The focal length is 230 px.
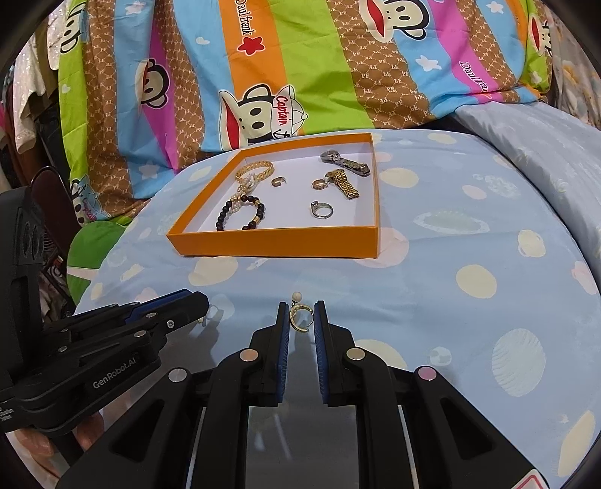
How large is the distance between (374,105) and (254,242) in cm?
42.3

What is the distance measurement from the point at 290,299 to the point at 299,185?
0.528ft

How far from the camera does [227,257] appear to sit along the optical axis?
0.718 feet

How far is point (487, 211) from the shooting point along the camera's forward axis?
17.7 centimetres

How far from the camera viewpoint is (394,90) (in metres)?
0.377

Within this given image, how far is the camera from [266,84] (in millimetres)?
442

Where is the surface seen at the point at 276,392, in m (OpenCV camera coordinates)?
(-0.008, 0.046, 0.067)

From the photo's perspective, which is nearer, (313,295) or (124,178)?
(313,295)

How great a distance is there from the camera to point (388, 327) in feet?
0.447

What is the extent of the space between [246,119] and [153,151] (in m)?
0.316

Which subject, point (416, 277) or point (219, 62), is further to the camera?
point (219, 62)

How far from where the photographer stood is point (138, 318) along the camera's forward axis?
121 mm

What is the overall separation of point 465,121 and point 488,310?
0.399 metres

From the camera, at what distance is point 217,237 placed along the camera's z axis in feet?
0.656

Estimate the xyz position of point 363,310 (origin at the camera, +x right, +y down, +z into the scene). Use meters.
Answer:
(0.041, 0.038, 0.149)

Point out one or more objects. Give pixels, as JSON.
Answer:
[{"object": "pearl-topped hoop", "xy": [300, 317]}]

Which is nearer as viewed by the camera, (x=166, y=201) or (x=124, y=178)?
(x=166, y=201)

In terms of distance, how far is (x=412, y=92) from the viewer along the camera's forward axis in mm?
366
